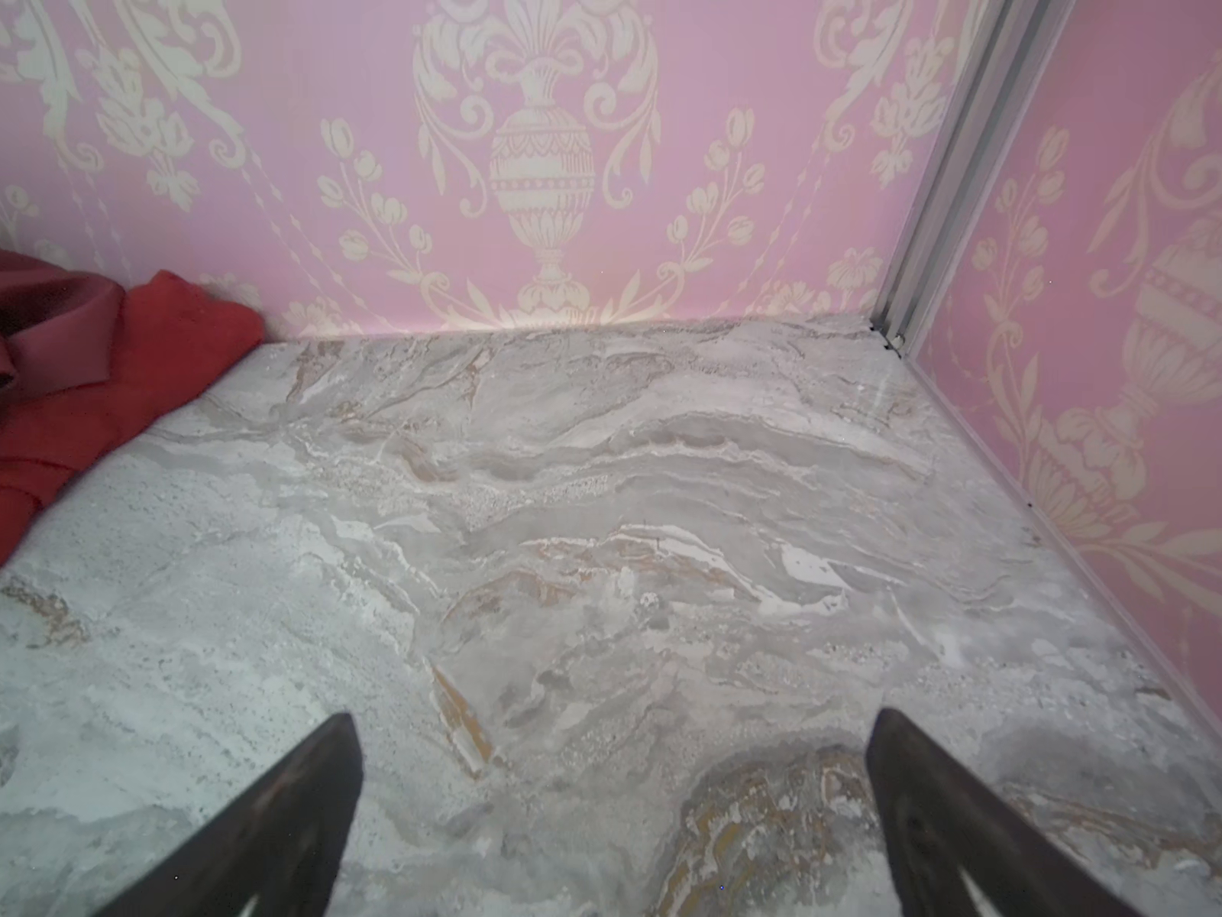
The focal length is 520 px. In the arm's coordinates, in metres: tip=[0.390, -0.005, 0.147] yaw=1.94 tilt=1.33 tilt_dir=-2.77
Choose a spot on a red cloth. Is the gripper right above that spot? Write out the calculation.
Red cloth: pixel (33, 367)
Where the gripper would land: (608, 909)
Gap right in the picture ~ -0.336 m
Gap up in the picture ~ 0.226 m
Picture right, in the arm's axes = (cos(yaw), sin(yaw)) = (cos(1.94), sin(1.94)) = (-0.361, 0.933)
Picture up, in the arm's axes = (-sin(yaw), cos(yaw)) = (-0.933, -0.361)
Move = gap right * picture right + gap up * picture up = -0.336 * (-0.361, 0.933) + 0.226 * (-0.933, -0.361) = (-0.090, -0.395) m
New position = tip + move = (0.390, -0.005) + (-0.090, -0.395) = (0.300, -0.400) m
Length of the move = sqrt((-0.090)**2 + (-0.395)**2) = 0.405 m
Lined up (within 0.02 m)? 0.405 >= 0.02, so no
